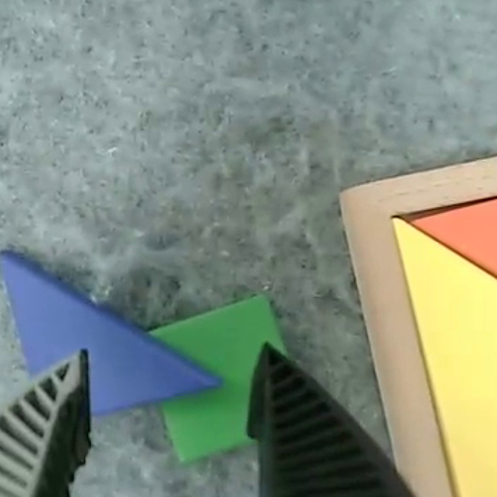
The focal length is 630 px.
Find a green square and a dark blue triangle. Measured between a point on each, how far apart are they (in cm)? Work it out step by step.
Green square: at (221, 339), depth ≈ 16.5 cm
Dark blue triangle: at (135, 370), depth ≈ 15.6 cm
Offset across the image ≈ 2.3 cm
Depth offset = 16.5 - 15.6 = 0.9 cm
Total distance = √(offset across the image² + depth offset²) = √(2.3² + 0.9²) = 2.5 cm
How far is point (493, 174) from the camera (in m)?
0.17
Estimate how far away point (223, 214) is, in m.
0.18
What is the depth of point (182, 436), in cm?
16.5
